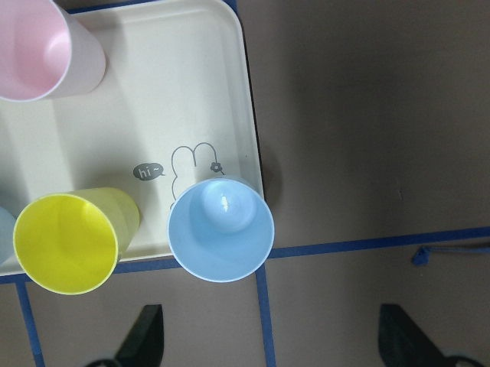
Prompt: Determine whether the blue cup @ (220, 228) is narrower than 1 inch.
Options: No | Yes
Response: No

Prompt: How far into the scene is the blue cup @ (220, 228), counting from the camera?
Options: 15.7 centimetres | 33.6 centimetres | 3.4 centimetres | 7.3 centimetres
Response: 33.6 centimetres

